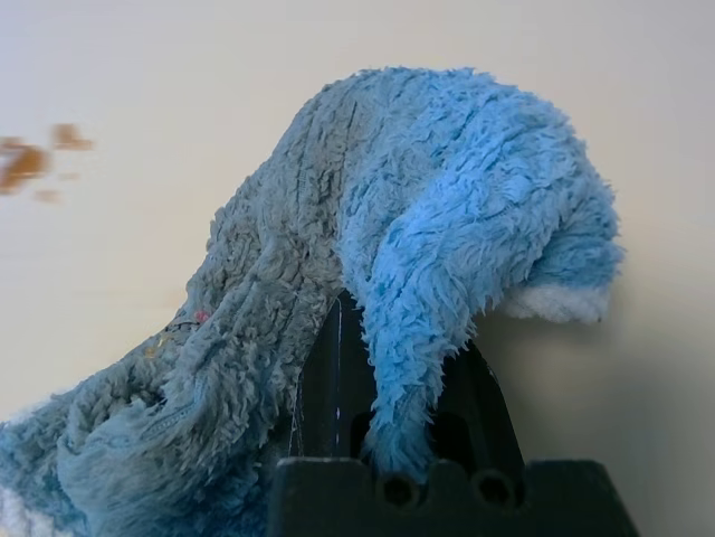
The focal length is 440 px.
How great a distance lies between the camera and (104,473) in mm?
85

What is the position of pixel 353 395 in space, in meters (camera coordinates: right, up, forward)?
(0.000, -0.023, 0.079)

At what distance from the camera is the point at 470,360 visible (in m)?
0.089

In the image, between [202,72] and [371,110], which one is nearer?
[371,110]

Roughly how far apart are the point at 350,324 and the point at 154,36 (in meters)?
0.189

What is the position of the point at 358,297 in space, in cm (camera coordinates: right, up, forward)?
(0.1, -0.6, 9.8)

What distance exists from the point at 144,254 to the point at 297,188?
0.226ft

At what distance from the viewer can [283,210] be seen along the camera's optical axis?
116 millimetres

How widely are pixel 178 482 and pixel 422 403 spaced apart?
0.170 ft

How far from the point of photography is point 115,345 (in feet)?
0.453

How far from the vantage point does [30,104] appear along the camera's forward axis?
0.203m

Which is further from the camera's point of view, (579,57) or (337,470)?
(579,57)

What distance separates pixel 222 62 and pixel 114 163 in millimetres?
63

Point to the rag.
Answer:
(447, 201)

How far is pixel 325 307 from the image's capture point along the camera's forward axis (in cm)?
10.9

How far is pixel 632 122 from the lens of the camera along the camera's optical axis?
13.6 cm

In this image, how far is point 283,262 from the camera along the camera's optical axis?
11.2 cm

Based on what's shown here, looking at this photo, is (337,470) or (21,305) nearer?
(337,470)
